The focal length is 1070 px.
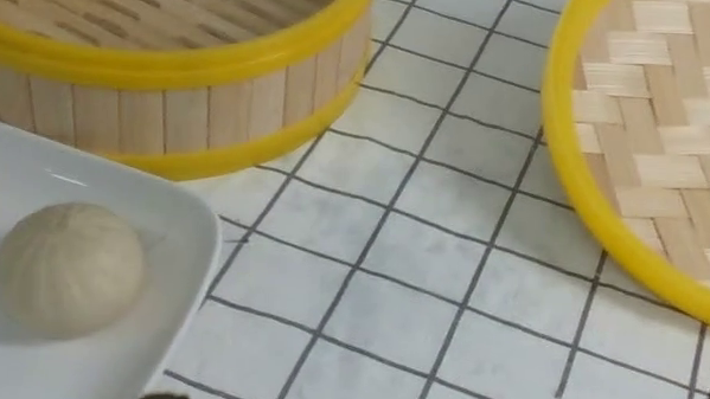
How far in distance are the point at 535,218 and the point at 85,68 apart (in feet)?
0.675

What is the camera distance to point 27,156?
0.462 m

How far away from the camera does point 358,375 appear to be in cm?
41.2

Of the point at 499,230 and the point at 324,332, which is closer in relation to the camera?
the point at 324,332

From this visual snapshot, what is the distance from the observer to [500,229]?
1.573 ft

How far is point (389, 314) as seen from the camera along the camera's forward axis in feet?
1.434

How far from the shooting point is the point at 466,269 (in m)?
0.460

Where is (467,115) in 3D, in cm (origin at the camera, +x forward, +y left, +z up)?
(53.9, -5.7, 4.3)

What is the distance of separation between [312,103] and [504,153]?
98 mm

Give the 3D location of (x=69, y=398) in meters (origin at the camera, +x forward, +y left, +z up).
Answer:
(0.387, 0.101, -0.071)

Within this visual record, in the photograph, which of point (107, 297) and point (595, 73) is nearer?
point (107, 297)

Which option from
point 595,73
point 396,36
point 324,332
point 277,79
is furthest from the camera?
point 396,36

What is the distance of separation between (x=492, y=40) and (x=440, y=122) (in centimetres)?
8.3

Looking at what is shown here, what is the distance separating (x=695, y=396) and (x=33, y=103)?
0.969ft

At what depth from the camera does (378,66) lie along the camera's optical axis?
1.847 ft

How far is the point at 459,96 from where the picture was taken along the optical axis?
550 millimetres

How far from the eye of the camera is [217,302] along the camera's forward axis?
43.3 cm
